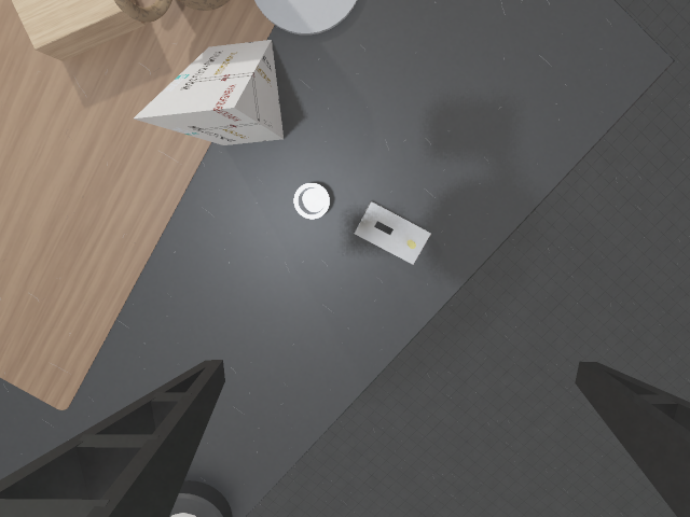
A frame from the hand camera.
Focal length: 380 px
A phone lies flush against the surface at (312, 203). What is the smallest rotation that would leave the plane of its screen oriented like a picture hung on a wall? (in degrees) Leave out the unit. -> 90
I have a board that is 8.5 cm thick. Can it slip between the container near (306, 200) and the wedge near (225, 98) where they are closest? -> no
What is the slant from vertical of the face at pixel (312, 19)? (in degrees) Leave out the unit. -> 90
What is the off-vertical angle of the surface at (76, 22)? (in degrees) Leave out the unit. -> 90
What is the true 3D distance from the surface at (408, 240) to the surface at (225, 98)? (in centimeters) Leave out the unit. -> 20.1
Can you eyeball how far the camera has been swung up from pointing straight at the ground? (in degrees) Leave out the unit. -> 11
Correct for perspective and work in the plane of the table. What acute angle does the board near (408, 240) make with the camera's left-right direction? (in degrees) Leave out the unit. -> 28
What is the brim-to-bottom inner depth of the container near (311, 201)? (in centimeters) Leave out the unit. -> 1.9
